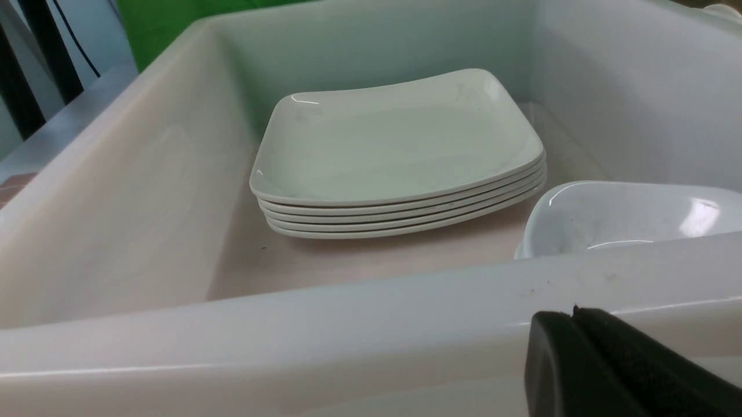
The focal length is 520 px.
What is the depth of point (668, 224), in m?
0.300
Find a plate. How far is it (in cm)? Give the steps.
Position in the image: (418, 139)
Edge pixels: (255, 161), (528, 122)
Size in the image = √((528 − 255)² + (161 − 122)²) = 276 px
Actual size ≈ 23.7 cm
Distance = focal length × actual size / size in the image = 520 × 23.7 / 276 = 44.7 cm
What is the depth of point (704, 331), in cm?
13.9
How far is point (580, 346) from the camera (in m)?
0.100
